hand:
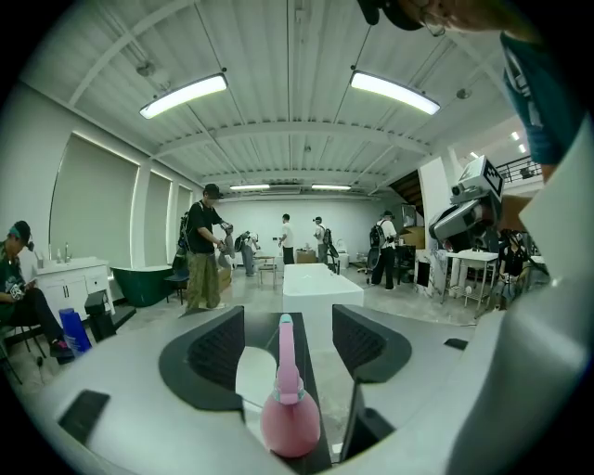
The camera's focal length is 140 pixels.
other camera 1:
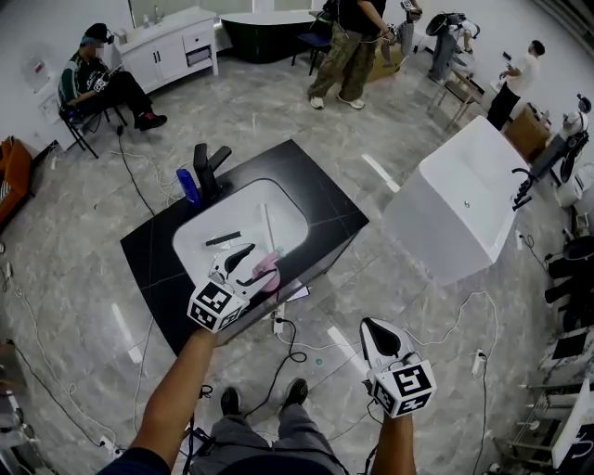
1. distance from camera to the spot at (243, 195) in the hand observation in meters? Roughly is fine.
About 5.0 m from the camera.
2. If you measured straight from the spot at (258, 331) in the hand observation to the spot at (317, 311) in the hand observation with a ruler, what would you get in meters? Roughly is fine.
I get 0.9 m.
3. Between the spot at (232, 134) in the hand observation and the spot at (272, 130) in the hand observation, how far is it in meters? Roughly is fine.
About 0.7 m, straight-line.
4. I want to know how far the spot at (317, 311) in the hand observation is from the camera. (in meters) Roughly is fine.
Maybe 1.2 m.
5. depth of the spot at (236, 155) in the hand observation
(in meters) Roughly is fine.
Looks like 2.9 m.
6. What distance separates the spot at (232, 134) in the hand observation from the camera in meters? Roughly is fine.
It's about 1.9 m away.
